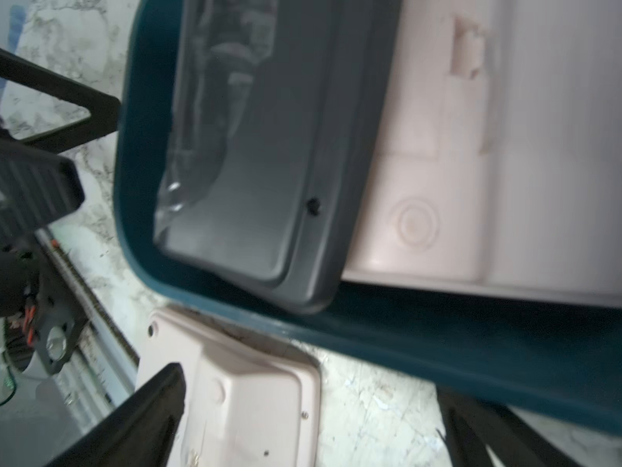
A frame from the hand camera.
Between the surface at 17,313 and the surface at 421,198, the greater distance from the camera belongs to the surface at 17,313.
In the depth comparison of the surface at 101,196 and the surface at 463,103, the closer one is the surface at 463,103.
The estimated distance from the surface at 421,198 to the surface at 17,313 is 387 mm.
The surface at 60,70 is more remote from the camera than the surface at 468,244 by 223 mm.
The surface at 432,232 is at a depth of 67 mm.
